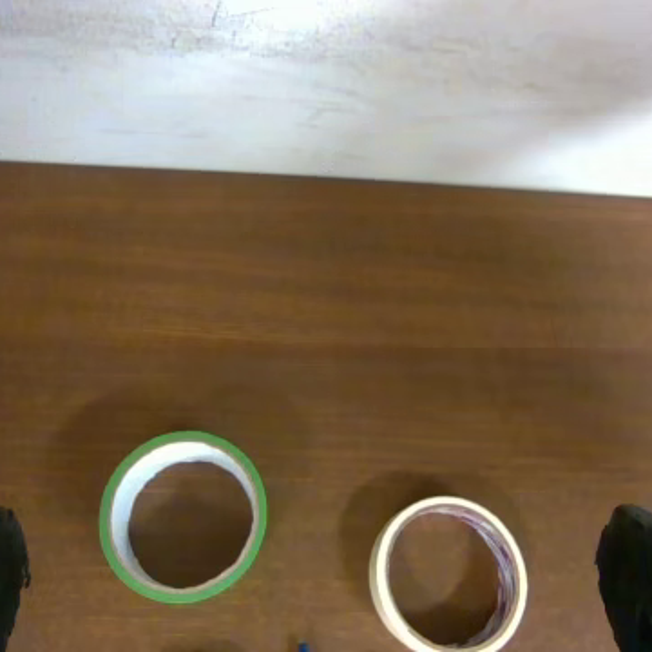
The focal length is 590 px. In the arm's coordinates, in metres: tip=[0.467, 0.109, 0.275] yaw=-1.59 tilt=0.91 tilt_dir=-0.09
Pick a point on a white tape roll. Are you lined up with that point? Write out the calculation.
White tape roll: at (444, 506)
Where the gripper would land if it went straight down: (271, 591)
Offset right in the picture ≈ 0.104 m
Offset up in the picture ≈ 0.049 m
Picture right, in the arm's axes = (cos(yaw), sin(yaw)) = (cos(-1.59), sin(-1.59)) = (-0.019, -1.000)
Picture up, in the arm's axes = (-sin(yaw), cos(yaw)) = (1.000, -0.019)
Move = offset right * picture right + offset up * picture up = 0.104 * (-0.019, -1.000) + 0.049 * (1.000, -0.019) = (0.047, -0.105) m
New position = tip + move = (0.467, 0.109) + (0.047, -0.105) = (0.514, 0.004) m
Length of the move = sqrt(0.047^2 + (-0.105)^2) = 0.115 m
Lined up (within 0.02 m)? 0.115 >= 0.02, so no
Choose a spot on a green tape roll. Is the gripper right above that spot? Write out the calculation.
Green tape roll: at (185, 446)
Where the gripper would land if it went straight down: (271, 591)
Offset right in the picture ≈ -0.053 m
Offset up in the picture ≈ 0.073 m
Picture right, in the arm's axes = (cos(yaw), sin(yaw)) = (cos(-1.59), sin(-1.59)) = (-0.019, -1.000)
Picture up, in the arm's axes = (-sin(yaw), cos(yaw)) = (1.000, -0.019)
Move = offset right * picture right + offset up * picture up = -0.053 * (-0.019, -1.000) + 0.073 * (1.000, -0.019) = (0.074, 0.052) m
New position = tip + move = (0.467, 0.109) + (0.074, 0.052) = (0.541, 0.161) m
Length of the move = sqrt(0.074^2 + 0.052^2) = 0.090 m
Lined up (within 0.02 m)? 0.090 >= 0.02, so no
